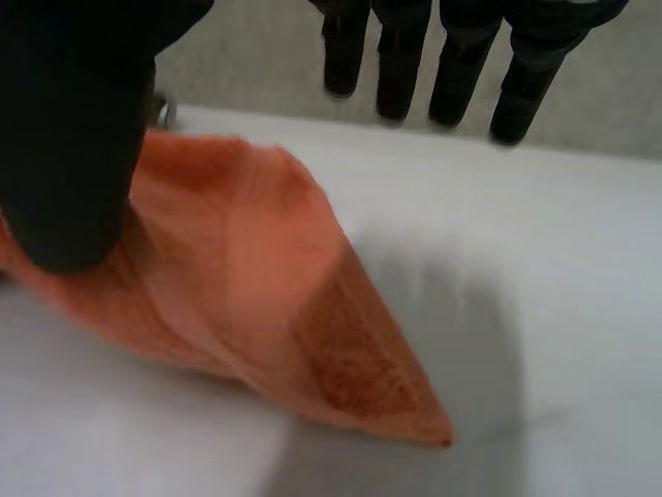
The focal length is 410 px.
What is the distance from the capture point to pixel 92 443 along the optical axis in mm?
205

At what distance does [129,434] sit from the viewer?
20.9 centimetres

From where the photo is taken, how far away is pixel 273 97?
65.7 centimetres

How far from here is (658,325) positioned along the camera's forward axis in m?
0.248

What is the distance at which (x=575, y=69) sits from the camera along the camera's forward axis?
0.505m

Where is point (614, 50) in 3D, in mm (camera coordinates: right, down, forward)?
(345, -234, 484)

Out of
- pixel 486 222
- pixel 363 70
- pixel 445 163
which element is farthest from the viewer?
pixel 363 70

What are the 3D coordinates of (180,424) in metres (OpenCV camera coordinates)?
(-0.077, 0.094, 0.213)

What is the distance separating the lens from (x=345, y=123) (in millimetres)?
635

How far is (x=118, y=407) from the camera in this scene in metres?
0.219

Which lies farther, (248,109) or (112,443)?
(248,109)

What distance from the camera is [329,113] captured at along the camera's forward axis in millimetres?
637

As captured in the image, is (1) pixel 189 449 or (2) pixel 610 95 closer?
(1) pixel 189 449

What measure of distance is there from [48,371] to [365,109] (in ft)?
1.707

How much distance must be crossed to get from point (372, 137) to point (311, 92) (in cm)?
14.8

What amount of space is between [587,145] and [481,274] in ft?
1.226

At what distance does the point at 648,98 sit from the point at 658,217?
0.243 metres
